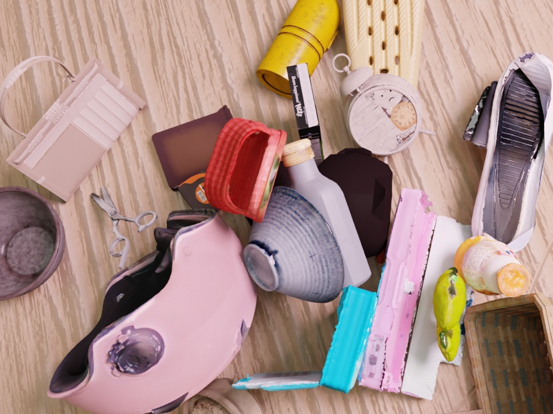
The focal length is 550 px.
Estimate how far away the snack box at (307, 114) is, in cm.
69.4
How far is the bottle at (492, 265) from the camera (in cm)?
61.6
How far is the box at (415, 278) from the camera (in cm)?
66.2
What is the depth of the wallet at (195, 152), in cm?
76.6
